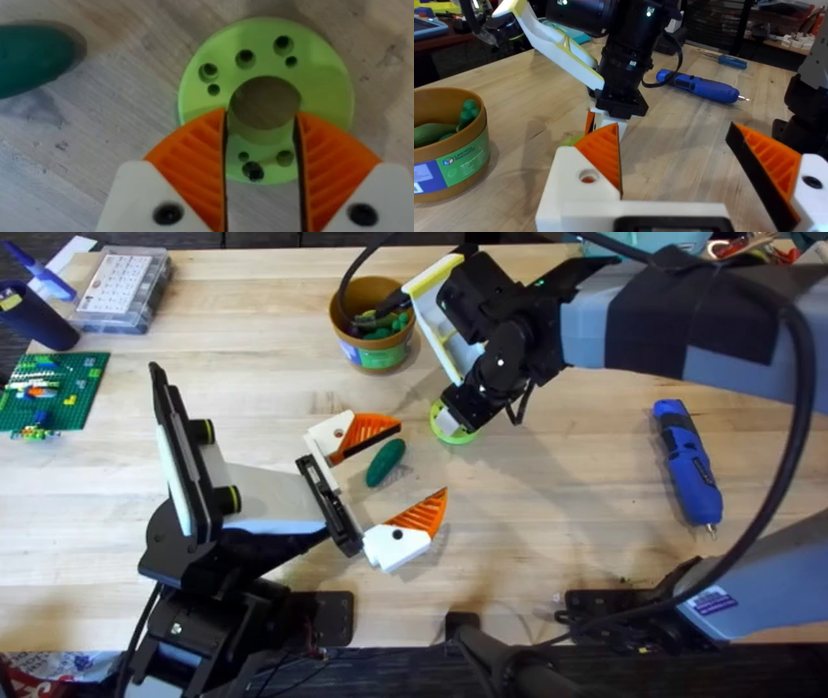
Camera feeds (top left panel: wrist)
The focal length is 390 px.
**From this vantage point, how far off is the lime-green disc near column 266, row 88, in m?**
0.210 m

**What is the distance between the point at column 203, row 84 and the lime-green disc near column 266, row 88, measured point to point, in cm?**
3.5 cm

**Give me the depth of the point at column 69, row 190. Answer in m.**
0.250 m

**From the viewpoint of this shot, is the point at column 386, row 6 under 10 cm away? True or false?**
False

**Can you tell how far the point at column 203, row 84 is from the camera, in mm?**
209 mm

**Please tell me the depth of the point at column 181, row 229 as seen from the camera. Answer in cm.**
11.6 cm

